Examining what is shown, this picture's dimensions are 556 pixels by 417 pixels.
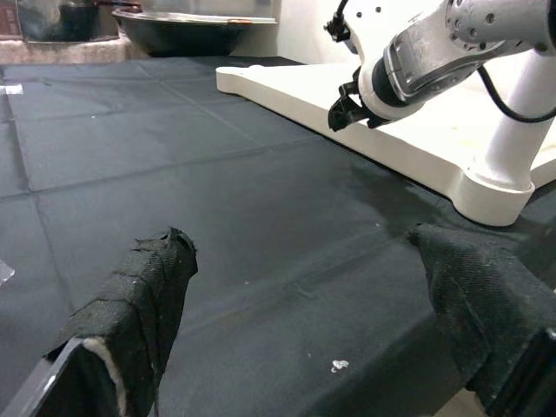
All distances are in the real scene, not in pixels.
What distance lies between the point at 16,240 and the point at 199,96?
0.426 meters

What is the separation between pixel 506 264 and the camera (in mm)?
75

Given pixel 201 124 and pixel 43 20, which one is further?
pixel 43 20

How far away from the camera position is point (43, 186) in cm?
32.4

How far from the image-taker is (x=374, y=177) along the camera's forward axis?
40.3cm

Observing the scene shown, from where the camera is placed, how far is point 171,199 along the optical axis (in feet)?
1.063

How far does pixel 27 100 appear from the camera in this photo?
1.725ft

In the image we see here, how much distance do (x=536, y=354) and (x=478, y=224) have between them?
1.019ft

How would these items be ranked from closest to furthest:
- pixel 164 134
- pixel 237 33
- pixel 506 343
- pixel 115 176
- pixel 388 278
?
pixel 506 343, pixel 388 278, pixel 115 176, pixel 164 134, pixel 237 33

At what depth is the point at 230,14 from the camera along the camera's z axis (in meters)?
0.916

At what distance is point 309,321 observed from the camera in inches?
8.61

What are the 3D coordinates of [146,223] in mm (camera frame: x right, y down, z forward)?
(-109, 12, 290)

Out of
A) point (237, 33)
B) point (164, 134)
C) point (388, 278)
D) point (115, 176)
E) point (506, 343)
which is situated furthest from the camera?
point (237, 33)

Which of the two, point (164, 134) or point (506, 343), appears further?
point (164, 134)

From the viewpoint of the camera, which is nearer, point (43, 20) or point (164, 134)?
point (164, 134)

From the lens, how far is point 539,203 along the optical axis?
38.2 cm

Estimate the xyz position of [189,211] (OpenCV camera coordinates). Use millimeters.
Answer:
(-78, 2, 309)

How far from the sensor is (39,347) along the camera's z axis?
190 mm

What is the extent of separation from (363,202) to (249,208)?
0.113m

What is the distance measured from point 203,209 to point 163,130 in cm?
20.5

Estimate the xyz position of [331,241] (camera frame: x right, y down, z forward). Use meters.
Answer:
(0.041, 0.026, 0.288)

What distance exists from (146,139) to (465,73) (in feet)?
1.141

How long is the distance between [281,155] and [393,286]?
232mm
